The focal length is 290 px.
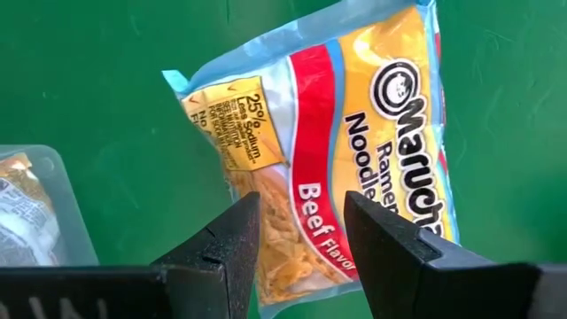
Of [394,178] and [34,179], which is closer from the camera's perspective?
[394,178]

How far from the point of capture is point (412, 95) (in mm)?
117

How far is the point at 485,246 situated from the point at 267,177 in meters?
0.14

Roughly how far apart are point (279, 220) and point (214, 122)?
50 mm

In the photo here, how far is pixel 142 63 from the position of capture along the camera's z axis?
0.484 feet

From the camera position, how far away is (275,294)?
0.500ft

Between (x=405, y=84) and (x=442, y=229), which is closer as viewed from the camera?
(x=405, y=84)

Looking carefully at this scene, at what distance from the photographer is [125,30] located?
0.467ft

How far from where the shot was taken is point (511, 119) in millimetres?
142

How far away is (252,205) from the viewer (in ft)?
0.30

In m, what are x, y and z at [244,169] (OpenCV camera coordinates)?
(-0.016, 0.004, 0.122)

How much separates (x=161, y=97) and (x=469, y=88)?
0.16 m

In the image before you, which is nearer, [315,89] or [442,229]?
[315,89]

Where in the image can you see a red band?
(314, 115)

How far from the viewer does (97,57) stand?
0.15 metres

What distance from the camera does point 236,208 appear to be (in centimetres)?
8.9

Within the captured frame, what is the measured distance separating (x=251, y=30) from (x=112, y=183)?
0.12 metres

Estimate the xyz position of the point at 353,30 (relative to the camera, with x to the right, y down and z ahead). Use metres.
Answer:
(0.029, -0.052, 0.116)
